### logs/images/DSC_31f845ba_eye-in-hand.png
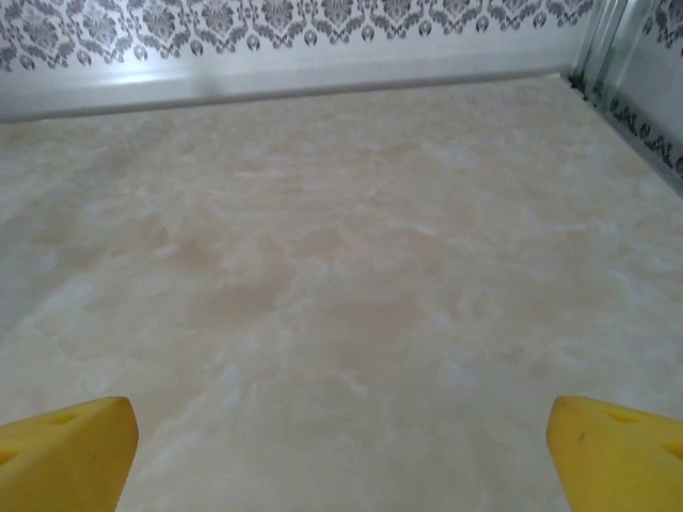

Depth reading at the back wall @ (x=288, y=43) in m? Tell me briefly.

About 0.437 meters.

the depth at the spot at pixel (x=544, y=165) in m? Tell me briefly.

Close to 0.327 meters.

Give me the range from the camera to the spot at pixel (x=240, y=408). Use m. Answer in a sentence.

Its depth is about 0.204 meters.

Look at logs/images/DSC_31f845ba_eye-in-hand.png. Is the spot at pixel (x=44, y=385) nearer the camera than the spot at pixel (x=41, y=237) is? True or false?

true

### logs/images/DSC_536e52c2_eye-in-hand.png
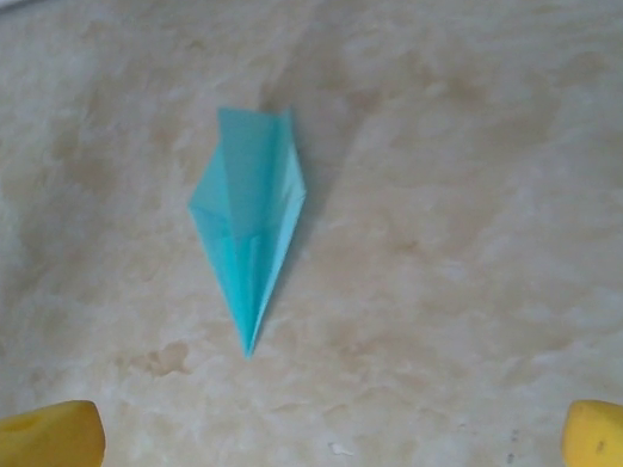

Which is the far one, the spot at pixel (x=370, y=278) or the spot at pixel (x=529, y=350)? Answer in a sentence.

The spot at pixel (x=370, y=278) is the more distant one.

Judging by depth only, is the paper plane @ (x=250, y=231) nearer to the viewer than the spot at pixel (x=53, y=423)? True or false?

false

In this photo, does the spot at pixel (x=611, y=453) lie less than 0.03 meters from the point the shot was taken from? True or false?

false

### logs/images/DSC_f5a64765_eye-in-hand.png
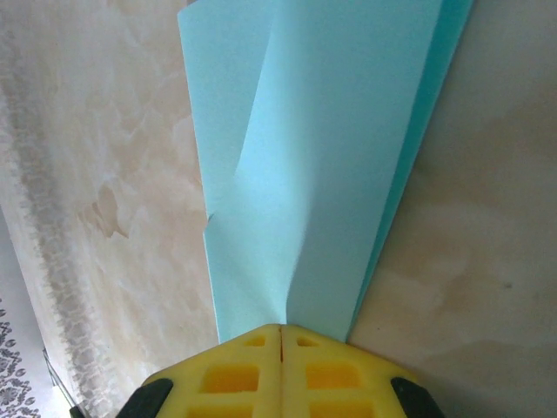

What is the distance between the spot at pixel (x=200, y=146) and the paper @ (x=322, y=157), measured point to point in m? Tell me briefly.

Approximately 0.044 meters.

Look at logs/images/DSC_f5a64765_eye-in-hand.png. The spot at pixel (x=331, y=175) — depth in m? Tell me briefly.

Close to 0.070 meters.

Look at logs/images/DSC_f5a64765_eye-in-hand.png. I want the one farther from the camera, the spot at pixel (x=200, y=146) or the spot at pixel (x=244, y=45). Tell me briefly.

The spot at pixel (x=200, y=146), I'd say.

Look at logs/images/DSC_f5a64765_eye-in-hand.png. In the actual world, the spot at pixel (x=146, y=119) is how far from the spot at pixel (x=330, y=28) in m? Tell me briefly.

approx 0.081 meters

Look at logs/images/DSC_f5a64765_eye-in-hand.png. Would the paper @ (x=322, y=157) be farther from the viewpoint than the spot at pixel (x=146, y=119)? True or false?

false

